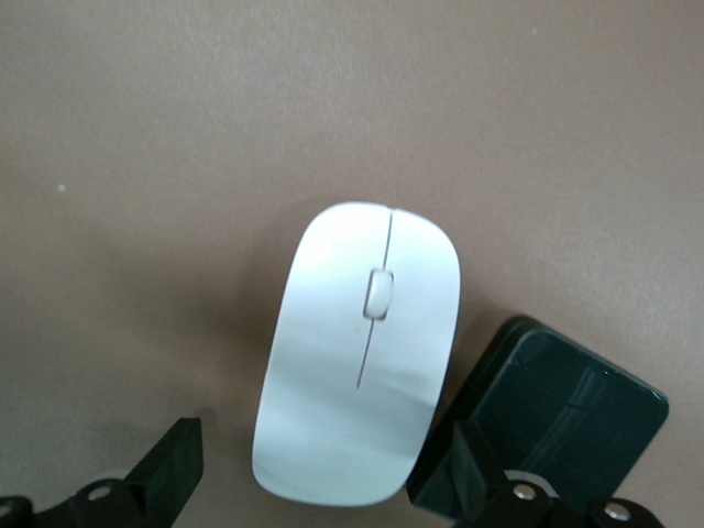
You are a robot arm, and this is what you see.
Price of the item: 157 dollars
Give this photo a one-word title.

Mouse

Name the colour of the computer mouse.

White

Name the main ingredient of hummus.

Chickpeas

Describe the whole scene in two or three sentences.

A computer mouse with a scroll wheel rests on a plain, brownish surface. Beside it lies a dark, glossy object with rounded corners, partly hidden by one of the black gripper fingers. The two fingers reach in from the bottom of the view.

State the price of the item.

157 dollars

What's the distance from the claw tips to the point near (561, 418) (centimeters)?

8.7 cm

